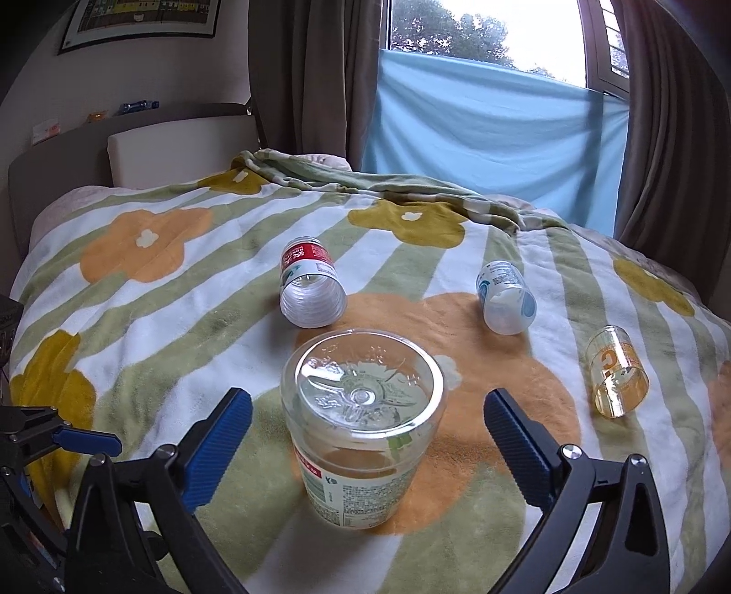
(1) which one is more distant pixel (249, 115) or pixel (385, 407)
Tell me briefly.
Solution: Pixel (249, 115), I'd say.
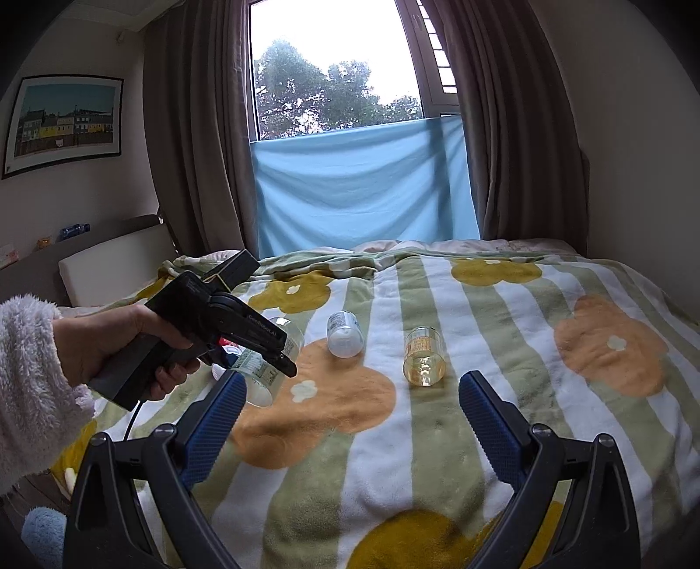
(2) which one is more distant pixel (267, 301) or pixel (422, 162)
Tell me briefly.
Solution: Pixel (422, 162), I'd say.
